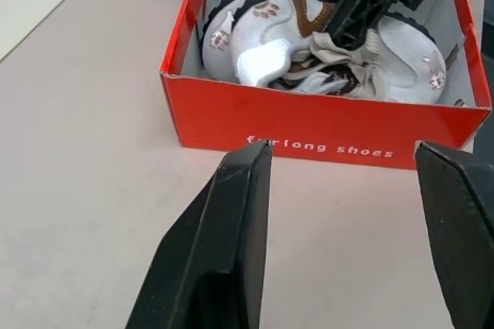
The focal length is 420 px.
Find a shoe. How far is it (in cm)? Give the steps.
Position in the image: (398, 65)
Edge pixels: (232, 36), (443, 60)
Span in pixels = √((443 - 232)² + (60 - 36)²) = 212 px
True span ≈ 14.6 cm
Distance = focal length × true span / span in pixels = 420 × 14.6 / 212 = 28.9 cm
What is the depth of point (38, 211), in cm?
26.0
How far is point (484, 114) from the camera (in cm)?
25.9
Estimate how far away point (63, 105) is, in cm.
30.4
